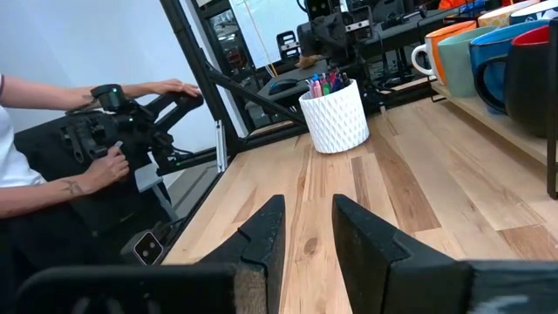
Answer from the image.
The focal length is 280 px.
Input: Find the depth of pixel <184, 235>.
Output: ~502 millimeters
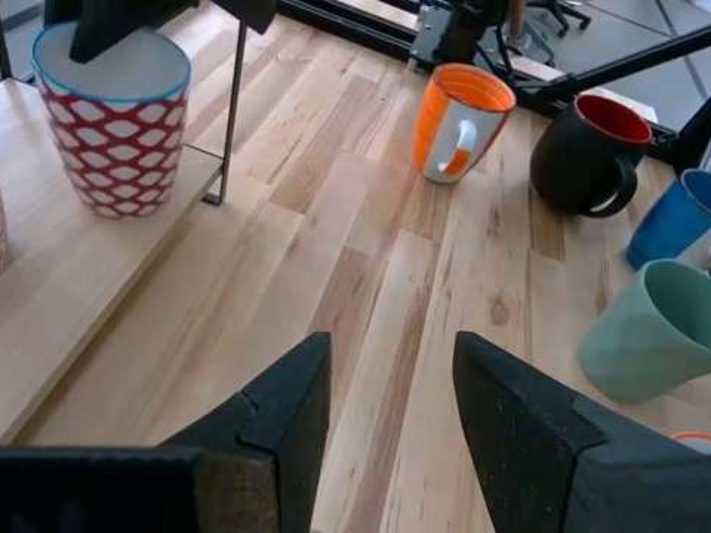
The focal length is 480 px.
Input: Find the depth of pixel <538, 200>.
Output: ~561 millimeters
